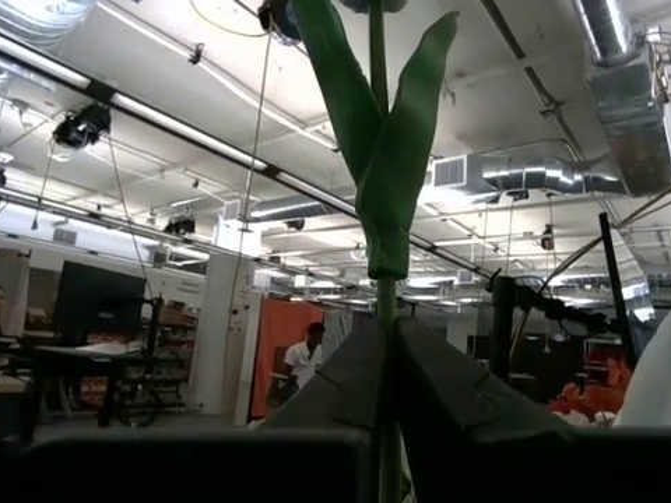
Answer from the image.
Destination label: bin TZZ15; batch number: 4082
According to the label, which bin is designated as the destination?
The designated destination is bin TZZ15.
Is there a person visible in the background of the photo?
Yes, there is.
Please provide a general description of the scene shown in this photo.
A dark two-fingered gripper holds a green plant stem with broad leaves in the foreground. Behind it is a large indoor workspace with a white ceiling, exposed ducts, strip lights and hanging equipment. A person in a white top, a desk with a monitor and stocked shelves can be seen in the background.
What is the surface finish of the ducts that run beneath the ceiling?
The ducts have a shiny, silvery metallic finish.
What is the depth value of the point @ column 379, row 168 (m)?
0.11 m
